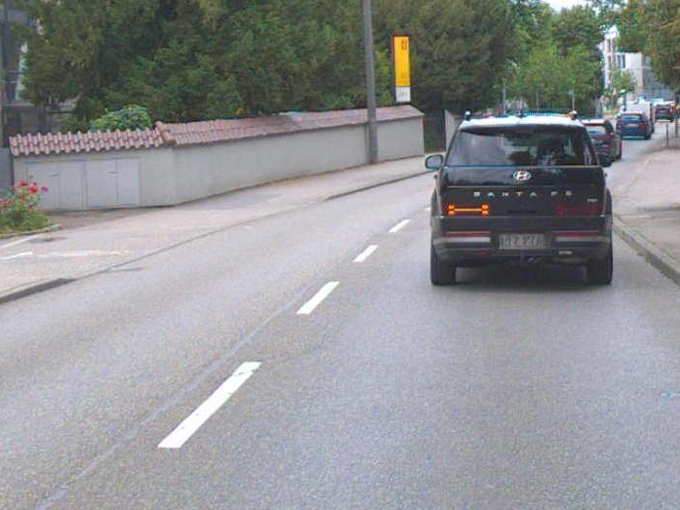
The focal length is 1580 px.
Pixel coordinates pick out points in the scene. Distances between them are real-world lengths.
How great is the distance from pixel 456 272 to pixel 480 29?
6354 cm

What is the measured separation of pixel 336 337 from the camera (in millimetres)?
12155

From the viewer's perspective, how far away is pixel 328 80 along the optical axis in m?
59.7

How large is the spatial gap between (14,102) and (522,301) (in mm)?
44308

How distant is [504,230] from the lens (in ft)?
49.6

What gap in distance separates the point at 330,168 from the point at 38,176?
55.6 feet

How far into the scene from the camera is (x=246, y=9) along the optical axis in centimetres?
4622

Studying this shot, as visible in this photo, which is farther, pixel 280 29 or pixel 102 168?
pixel 280 29

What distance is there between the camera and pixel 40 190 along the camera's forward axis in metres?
30.5

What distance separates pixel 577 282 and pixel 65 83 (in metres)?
32.9

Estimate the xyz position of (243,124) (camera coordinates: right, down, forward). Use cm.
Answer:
(-264, -344, 4379)

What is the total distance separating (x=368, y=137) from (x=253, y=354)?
47.2 metres

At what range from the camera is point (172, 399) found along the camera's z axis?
933cm

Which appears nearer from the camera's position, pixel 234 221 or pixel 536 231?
pixel 536 231

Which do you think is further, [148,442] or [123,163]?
[123,163]

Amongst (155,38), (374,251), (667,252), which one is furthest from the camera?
(155,38)

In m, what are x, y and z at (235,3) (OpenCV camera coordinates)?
(-3.04, -7.04, 46.53)

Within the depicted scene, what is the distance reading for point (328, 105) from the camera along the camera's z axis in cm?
5807

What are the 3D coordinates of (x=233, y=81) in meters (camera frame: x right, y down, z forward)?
(-2.92, -4.56, 43.90)

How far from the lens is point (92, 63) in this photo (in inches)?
1793

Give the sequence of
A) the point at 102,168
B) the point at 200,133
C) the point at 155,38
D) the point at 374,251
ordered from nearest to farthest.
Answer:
the point at 374,251
the point at 102,168
the point at 200,133
the point at 155,38

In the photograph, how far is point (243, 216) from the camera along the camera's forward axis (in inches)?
1296

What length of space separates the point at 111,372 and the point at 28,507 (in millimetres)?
4060
